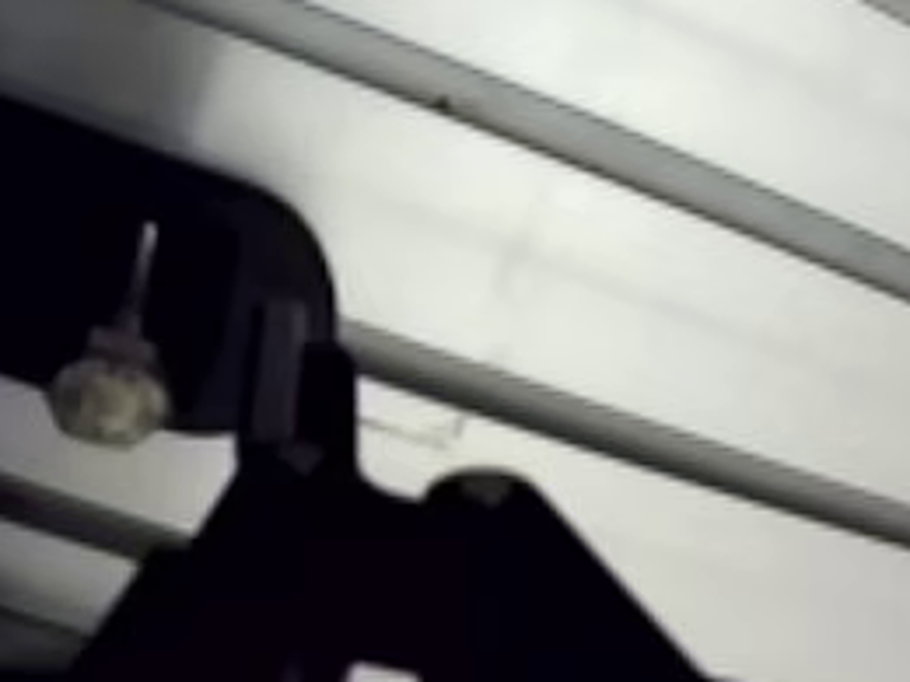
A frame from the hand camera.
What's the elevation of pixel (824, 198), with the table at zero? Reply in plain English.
Relative to the table, the height of pixel (824, 198) is 0 millimetres.
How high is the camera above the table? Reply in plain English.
The camera is 228 millimetres above the table.
